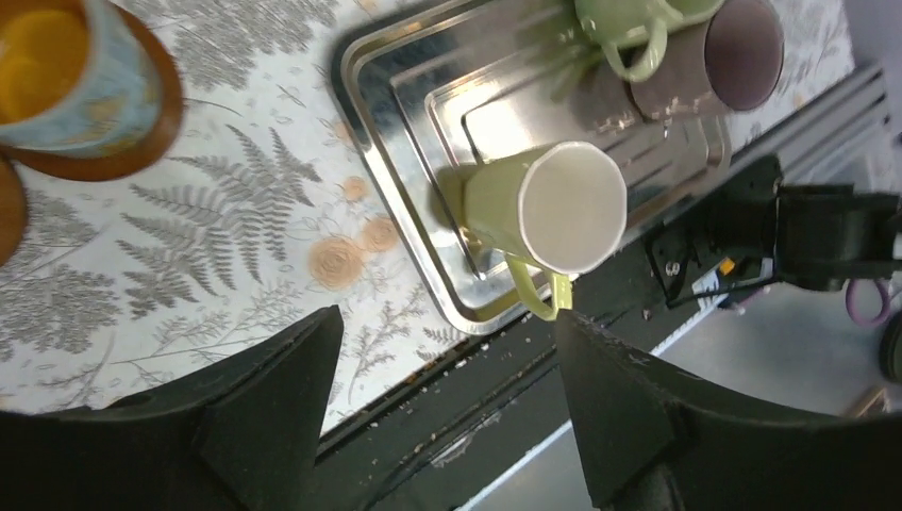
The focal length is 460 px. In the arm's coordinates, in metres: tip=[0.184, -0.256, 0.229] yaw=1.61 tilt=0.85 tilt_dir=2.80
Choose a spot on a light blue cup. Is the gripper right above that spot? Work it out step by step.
Light blue cup: at (53, 75)
Going straight down, the gripper lands at: (340, 259)
Error right in the image: about -0.161 m
Error up in the image: about 0.112 m
Image right, in the arm's axes = (cos(yaw), sin(yaw)) = (cos(1.61), sin(1.61)) = (-0.039, 0.999)
Image up, in the arm's axes = (-sin(yaw), cos(yaw)) = (-0.999, -0.039)
Move = error right * image right + error up * image up = -0.161 * (-0.039, 0.999) + 0.112 * (-0.999, -0.039) = (-0.106, -0.165) m
New position = tip + move = (0.184, -0.256) + (-0.106, -0.165) = (0.078, -0.421) m
Length of the move = sqrt((-0.106)^2 + (-0.165)^2) = 0.196 m
Lined up (within 0.02 m)? 0.196 >= 0.02, so no
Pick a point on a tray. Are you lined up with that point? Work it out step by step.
Tray: at (372, 96)
Going straight down, the gripper lands at: (340, 259)
Error right in the image: about 0.026 m
Error up in the image: about 0.121 m
Image right, in the arm's axes = (cos(yaw), sin(yaw)) = (cos(1.61), sin(1.61)) = (-0.039, 0.999)
Image up, in the arm's axes = (-sin(yaw), cos(yaw)) = (-0.999, -0.039)
Move = error right * image right + error up * image up = 0.026 * (-0.039, 0.999) + 0.121 * (-0.999, -0.039) = (-0.122, 0.021) m
New position = tip + move = (0.184, -0.256) + (-0.122, 0.021) = (0.062, -0.235) m
Length of the move = sqrt((-0.122)^2 + 0.021^2) = 0.124 m
Lined up (within 0.02 m)? 0.124 >= 0.02, so no
